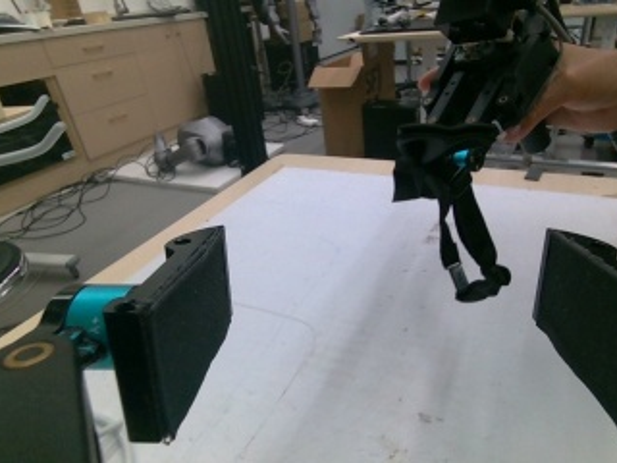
[request] Who's farther from the camera here, the spot at pixel (589, 224) or the spot at pixel (531, 402)?
A) the spot at pixel (589, 224) B) the spot at pixel (531, 402)
[reply] A) the spot at pixel (589, 224)
[request] Check if the spot at pixel (112, 147) is closer to camera than the spot at pixel (270, 419).
A) Yes B) No
[reply] B) No
[request] Give the depth of the spot at pixel (290, 37) relative to the camera.
A) 75.0 inches B) 138.2 inches C) 254.7 inches
[reply] B) 138.2 inches
[request] How do the spot at pixel (66, 168) and the spot at pixel (594, 74) compare, which is closer to the camera?
A) the spot at pixel (66, 168) B) the spot at pixel (594, 74)
[reply] B) the spot at pixel (594, 74)
[request] Could you work out the distance between the spot at pixel (270, 419) and the spot at pixel (290, 37)?
A) 144.3 inches B) 211.4 inches C) 309.5 inches
[reply] A) 144.3 inches
